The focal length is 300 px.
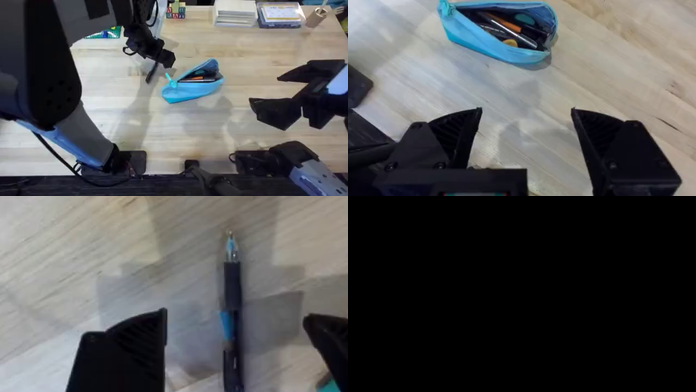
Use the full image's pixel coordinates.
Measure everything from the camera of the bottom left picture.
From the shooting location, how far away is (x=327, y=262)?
0.703 ft

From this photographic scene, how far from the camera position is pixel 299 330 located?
233mm

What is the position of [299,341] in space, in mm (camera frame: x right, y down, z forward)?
(97, 37, 237)

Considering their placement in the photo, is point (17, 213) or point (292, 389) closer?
point (17, 213)

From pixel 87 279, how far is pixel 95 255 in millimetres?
18

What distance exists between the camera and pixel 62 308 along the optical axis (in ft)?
0.70

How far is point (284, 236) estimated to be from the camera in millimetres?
206

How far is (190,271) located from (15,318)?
0.13m

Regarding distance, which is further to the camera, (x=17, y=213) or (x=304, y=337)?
(x=304, y=337)

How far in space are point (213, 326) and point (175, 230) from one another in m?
0.08

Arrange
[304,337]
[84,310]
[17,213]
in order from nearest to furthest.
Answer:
[17,213] < [84,310] < [304,337]

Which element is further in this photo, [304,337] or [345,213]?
[304,337]

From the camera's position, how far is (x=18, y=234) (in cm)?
19.4

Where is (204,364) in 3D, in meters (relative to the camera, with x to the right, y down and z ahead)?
(0.024, 0.056, 0.239)

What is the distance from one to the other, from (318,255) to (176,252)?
0.321 ft

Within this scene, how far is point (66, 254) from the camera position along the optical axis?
0.658 ft

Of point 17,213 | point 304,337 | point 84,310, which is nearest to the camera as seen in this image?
point 17,213

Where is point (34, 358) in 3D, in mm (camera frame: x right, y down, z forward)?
(-106, 49, 227)

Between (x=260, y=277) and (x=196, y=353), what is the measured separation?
75 millimetres

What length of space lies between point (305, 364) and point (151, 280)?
0.468 feet

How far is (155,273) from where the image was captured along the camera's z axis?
8.23 inches

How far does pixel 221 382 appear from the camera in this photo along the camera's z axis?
24.7 cm

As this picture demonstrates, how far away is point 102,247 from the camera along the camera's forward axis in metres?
0.20
